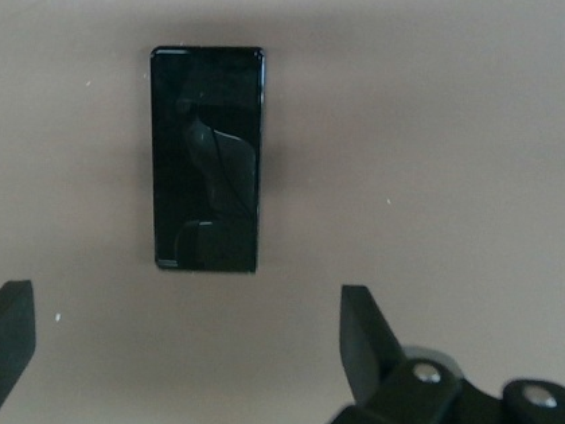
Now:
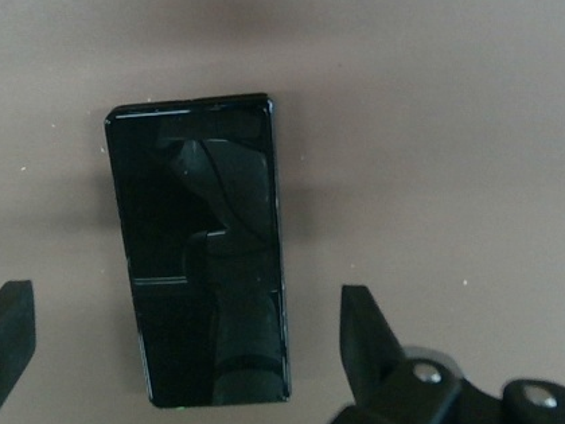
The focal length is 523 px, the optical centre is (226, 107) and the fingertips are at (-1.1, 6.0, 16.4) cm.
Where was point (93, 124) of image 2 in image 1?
[141, 57]
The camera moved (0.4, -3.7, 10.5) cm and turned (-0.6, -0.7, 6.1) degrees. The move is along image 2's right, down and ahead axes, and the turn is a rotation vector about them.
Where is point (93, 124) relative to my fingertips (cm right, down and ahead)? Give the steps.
Same point in image 1: (141, 57)
Lens distortion: small
Without the rotation = (141, 57) rotated by (0.6, 0.7, -6.1) degrees = (142, 61)
Shift in y = 61 − 124 = -63 px
Pixels from centre = 61 − 107 = -46 px
Depth = (focal length × move down − pixels from centre × move ahead) ÷ shift = (523 × (-3.7) − (-46) × 10.5) ÷ (-63) = (-1935.1 − (-483)) ÷ (-63) = -1452.1 ÷ (-63) = 23.0 cm
Right of the camera = (x − centre x) × depth ÷ focal length = (93 − 226) × 23.0 ÷ 523 = -5.8 cm
Down from the camera = (y − centre y) × depth ÷ focal length = (124 − 107) × 23.0 ÷ 523 = 0.7 cm
From the fingertips = (right, down, depth) − fingertips = (-5.8, 0.7, 23.0) − (-1.1, 6.0, 16.4) = (-4.7, -5.3, 6.6) cm
Between the fingers? no
